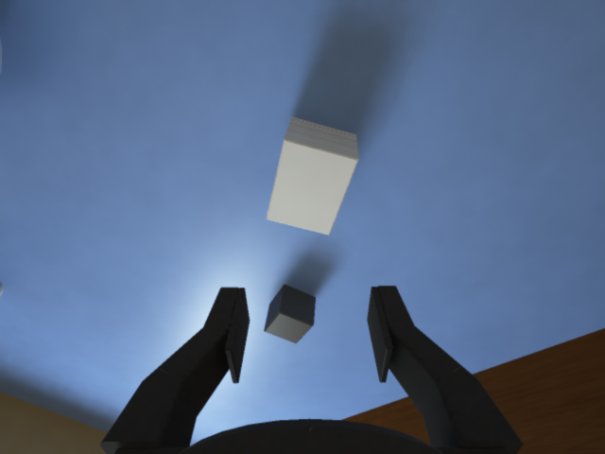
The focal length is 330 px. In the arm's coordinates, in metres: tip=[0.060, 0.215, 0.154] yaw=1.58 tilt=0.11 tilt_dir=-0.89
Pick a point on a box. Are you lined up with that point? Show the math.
Box: pixel (312, 176)
Going straight down, the gripper lands at: (318, 195)
Error right in the picture ~ -0.004 m
Error up in the picture ~ 0.014 m
Picture right, in the arm's axes = (cos(yaw), sin(yaw)) = (cos(1.58), sin(1.58)) = (-0.009, 1.000)
Picture up, in the arm's axes = (-sin(yaw), cos(yaw)) = (-1.000, -0.009)
Move = error right * picture right + error up * picture up = -0.004 * (-0.009, 1.000) + 0.014 * (-1.000, -0.009) = (-0.014, -0.004) m
New position = tip + move = (0.060, 0.215) + (-0.014, -0.004) = (0.046, 0.211) m
Distance to move = sqrt((-0.014)**2 + (-0.004)**2) = 0.015 m
Lined up (within 0.02 m)? 0.015 < 0.02, so yes
